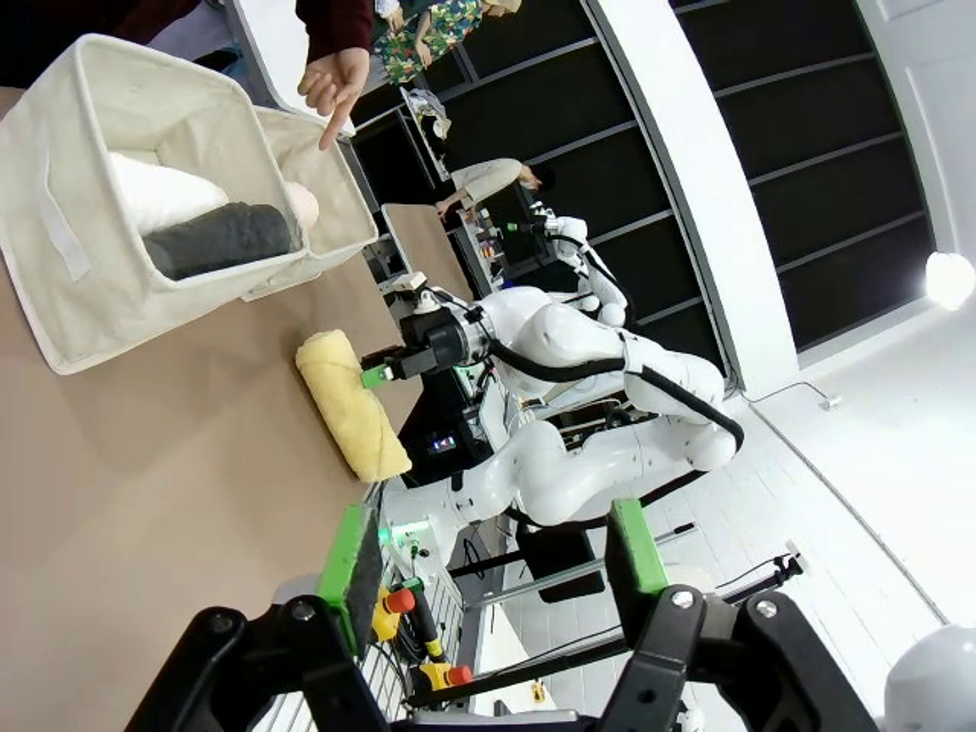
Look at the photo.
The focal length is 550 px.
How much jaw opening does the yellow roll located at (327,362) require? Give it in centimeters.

About 7.4 centimeters

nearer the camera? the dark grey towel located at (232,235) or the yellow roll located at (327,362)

The dark grey towel

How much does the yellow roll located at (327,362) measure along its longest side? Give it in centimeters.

About 21.4 centimeters

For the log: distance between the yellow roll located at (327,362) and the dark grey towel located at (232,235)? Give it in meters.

About 0.261 meters

